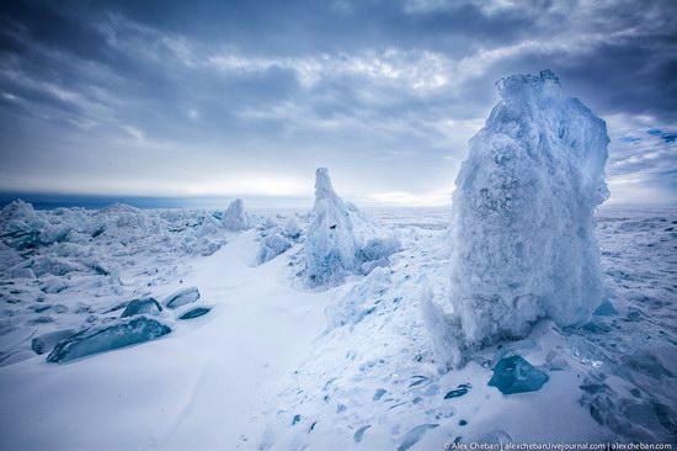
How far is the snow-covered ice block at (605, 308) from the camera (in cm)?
377.1
